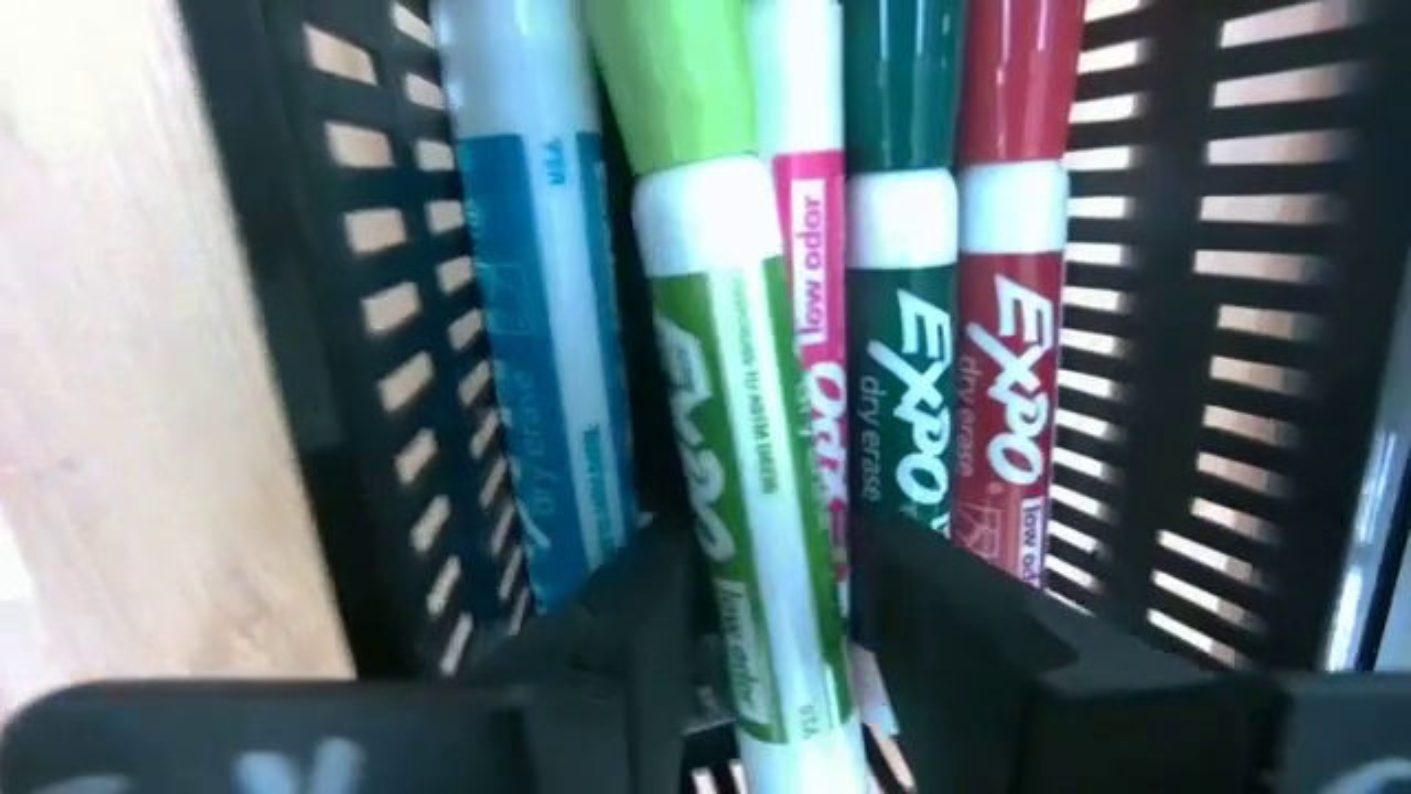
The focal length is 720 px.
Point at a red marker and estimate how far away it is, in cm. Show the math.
Pixel: (1010, 367)
Endpoints: (960, 286), (1059, 293)
Span in the image = √((1059 - 960)² + (293 - 286)²) = 99 px
True span ≈ 1.5 cm
Depth = focal length × true span / span in the image = 720 × 1.5 / 99 = 10.9 cm
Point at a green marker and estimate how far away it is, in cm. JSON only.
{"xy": [669, 43], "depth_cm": 7.1}
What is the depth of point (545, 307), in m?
0.084
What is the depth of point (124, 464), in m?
0.099
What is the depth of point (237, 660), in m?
0.110
